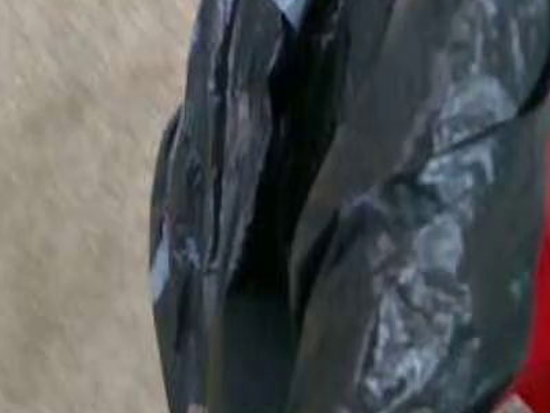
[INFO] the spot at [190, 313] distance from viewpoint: 13 cm.
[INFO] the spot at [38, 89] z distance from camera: 35 cm.
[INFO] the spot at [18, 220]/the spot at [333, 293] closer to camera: The spot at [333, 293].
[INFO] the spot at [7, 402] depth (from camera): 32 cm.
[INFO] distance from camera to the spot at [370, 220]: 8 cm.
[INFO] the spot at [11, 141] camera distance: 34 cm.
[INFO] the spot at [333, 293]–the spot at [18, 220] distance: 29 cm.
